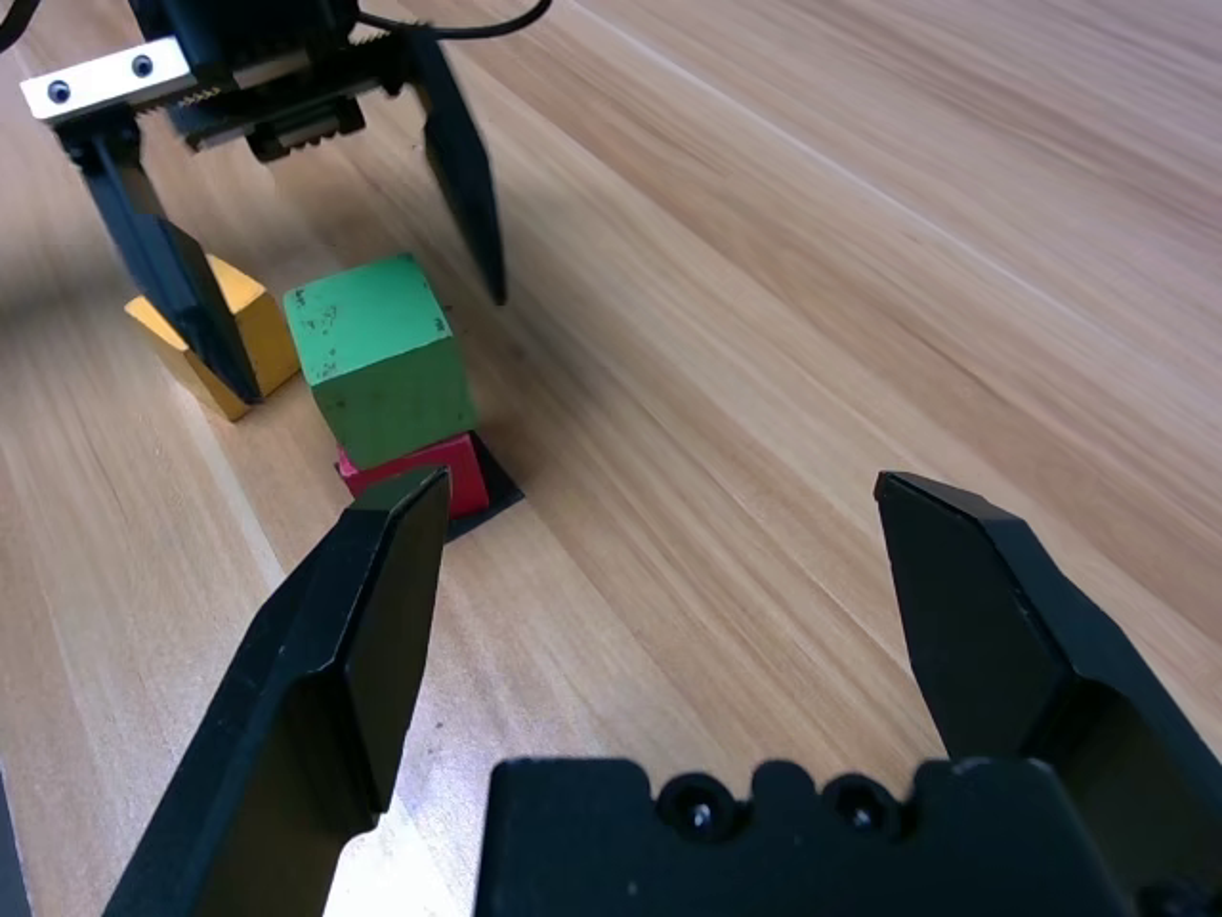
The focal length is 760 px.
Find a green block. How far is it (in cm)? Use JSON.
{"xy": [375, 342], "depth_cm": 20.4}
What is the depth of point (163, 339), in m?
0.266
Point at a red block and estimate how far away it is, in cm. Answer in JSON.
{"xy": [464, 491], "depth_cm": 25.0}
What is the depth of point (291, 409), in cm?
29.3
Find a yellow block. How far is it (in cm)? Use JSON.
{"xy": [256, 314], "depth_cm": 27.8}
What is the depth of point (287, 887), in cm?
7.5
